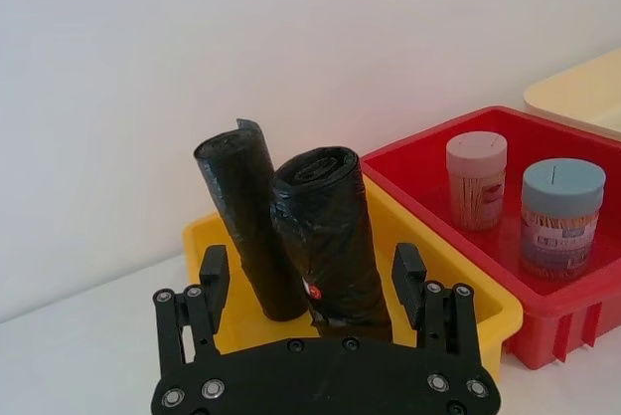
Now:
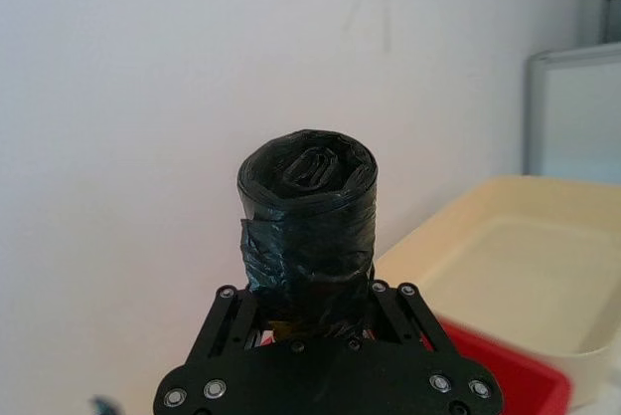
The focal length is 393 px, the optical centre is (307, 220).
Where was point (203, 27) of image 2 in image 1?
out of view
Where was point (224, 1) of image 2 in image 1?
out of view
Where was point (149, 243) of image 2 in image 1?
[267, 54]
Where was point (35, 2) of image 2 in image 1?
out of view
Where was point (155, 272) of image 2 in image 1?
[271, 83]
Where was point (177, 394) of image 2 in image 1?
on the gripper
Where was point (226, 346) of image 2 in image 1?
on the gripper
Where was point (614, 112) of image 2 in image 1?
out of view
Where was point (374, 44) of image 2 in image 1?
out of view
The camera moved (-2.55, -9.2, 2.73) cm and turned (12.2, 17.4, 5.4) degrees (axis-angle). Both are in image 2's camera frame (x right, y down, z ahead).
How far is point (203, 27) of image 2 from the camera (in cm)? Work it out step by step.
In image 1: out of view, so can't triangulate
Depth by eye ≈ 33.1 cm
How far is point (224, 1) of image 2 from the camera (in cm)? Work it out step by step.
In image 1: out of view, so can't triangulate
Depth by eye ≈ 33.6 cm
